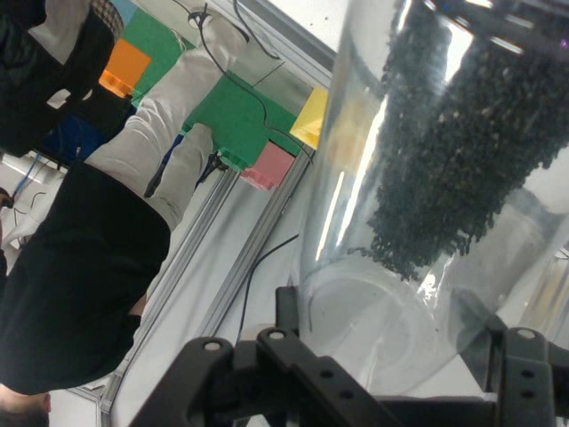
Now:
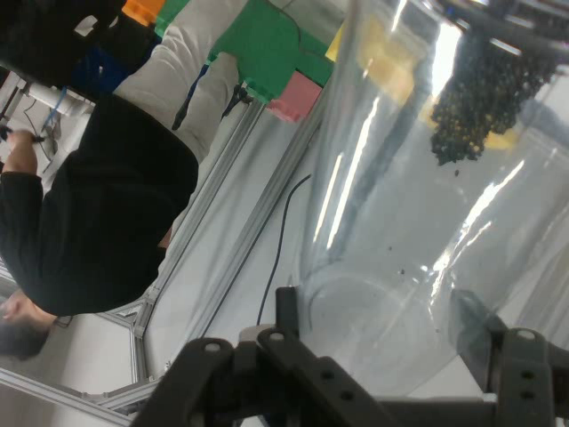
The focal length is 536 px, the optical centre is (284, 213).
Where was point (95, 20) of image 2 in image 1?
[68, 94]
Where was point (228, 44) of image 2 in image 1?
[203, 115]
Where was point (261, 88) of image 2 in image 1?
[235, 157]
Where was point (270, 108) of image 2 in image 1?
[244, 176]
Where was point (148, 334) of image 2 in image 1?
[114, 409]
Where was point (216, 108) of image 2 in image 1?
[191, 175]
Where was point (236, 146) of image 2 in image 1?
[212, 212]
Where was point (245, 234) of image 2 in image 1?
[218, 302]
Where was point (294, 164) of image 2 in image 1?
[268, 230]
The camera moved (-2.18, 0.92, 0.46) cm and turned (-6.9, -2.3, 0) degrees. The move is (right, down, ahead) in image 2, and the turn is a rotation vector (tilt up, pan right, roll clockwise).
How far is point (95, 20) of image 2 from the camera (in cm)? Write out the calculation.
Match in image 1: (68, 94)
Lens distortion: small
Corrected for the turn = (68, 94) rotated by (6.9, 2.3, 0) degrees = (86, 26)
Parallax in x = 86 - 95 = -9 px, too small to triangulate
Estimated depth: about 132.7 cm
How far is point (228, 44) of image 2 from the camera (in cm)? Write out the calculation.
Match in image 1: (203, 115)
Lens distortion: small
Corrected for the turn = (203, 115) rotated by (6.9, 2.3, 0) degrees = (223, 47)
Parallax in x = 223 - 228 = -5 px, too small to triangulate
Estimated depth: about 227.9 cm
